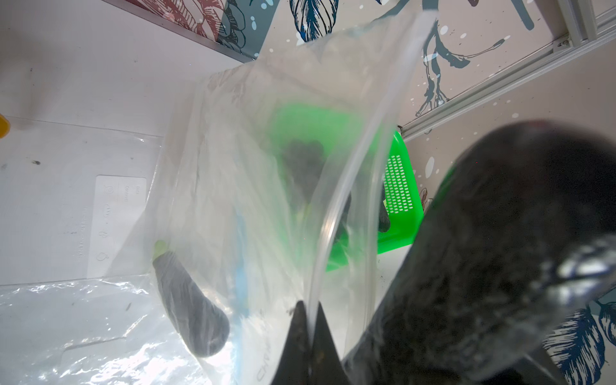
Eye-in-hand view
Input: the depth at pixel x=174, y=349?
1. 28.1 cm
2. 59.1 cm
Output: 1
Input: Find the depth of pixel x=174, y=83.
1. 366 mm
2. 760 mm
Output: 1
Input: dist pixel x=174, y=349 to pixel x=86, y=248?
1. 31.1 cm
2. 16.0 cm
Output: 2
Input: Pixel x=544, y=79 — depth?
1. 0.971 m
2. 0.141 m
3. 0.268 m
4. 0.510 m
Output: 4
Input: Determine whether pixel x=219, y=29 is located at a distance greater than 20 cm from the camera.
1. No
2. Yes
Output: 2
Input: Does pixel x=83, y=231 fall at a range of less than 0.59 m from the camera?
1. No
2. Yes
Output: 2
